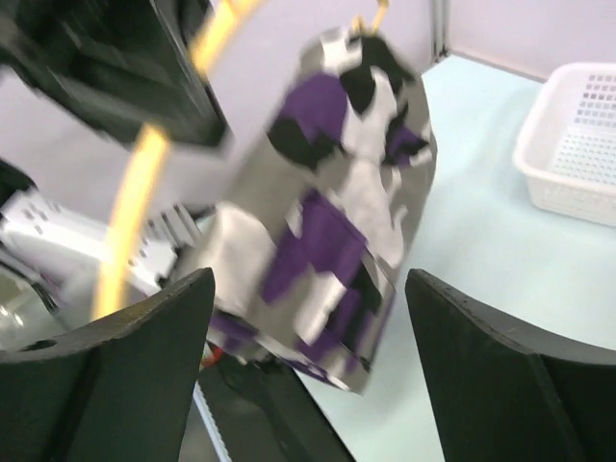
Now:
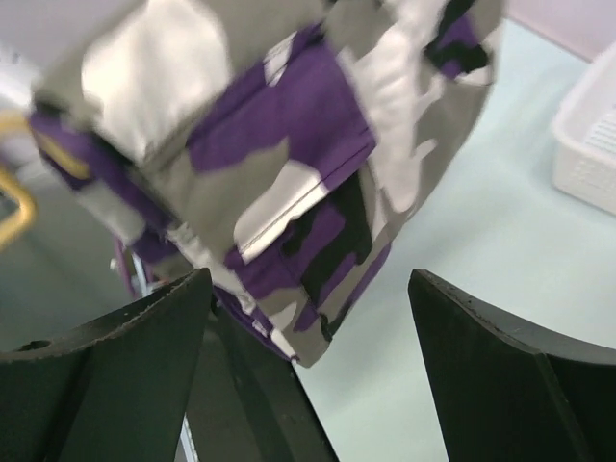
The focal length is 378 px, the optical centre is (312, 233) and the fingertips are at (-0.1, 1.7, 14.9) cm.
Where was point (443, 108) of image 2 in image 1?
[405, 187]
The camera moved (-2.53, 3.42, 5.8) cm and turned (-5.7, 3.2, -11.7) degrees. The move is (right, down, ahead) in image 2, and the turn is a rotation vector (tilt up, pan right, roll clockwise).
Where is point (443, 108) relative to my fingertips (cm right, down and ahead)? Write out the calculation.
Same point in image 1: (405, 187)
Lens distortion: small
Corrected for the turn = (405, 187) rotated by (5.7, -3.2, 11.7) degrees = (395, 167)
Parallax in y = 167 - 108 = 59 px
Pixels from centre = 167 - 233 = -66 px
Depth = (focal length * move down - pixels from centre * move ahead) / parallax = (378 * 3.42 - (-66) * 5.8) / 59 = (1292.76 - (-382.8)) / 59 = 1675.56 / 59 = 28.4 cm
Right of the camera ≈ 9.9 cm
Down from the camera ≈ -9.5 cm
From the fingertips = (right, down, depth) - fingertips = (9.9, -9.5, 28.4) - (-0.1, 1.7, 14.9) = (10.0, -11.2, 13.5) cm
Between the fingers? no
